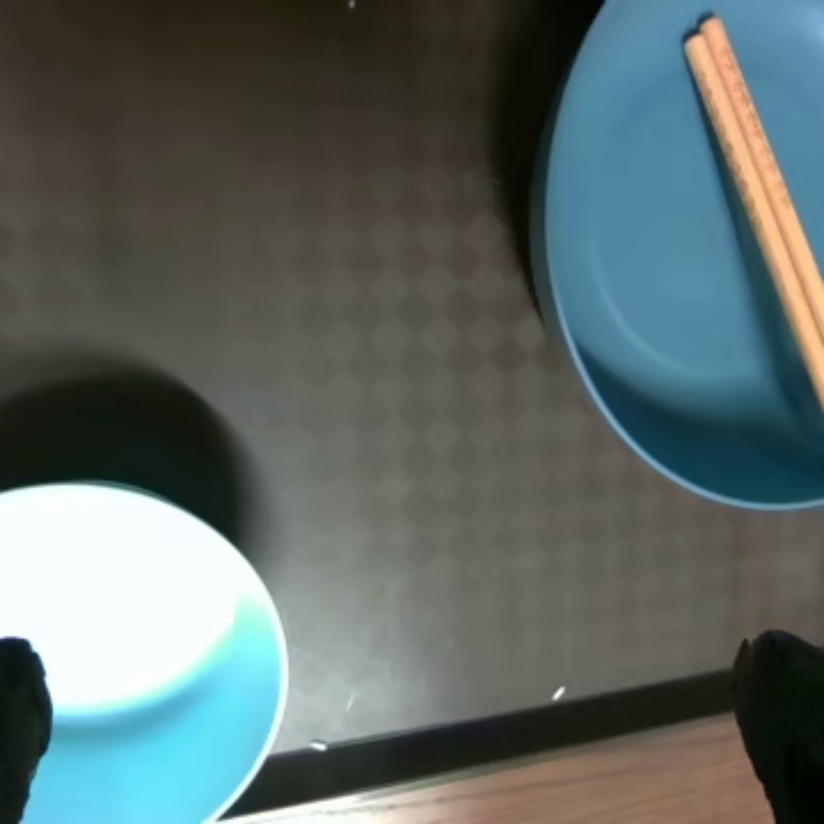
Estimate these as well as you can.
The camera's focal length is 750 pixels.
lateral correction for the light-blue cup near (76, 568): left
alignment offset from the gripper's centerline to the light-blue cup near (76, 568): left 3.9in, then down 3.1in
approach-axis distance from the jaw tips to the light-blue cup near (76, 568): 4.8in
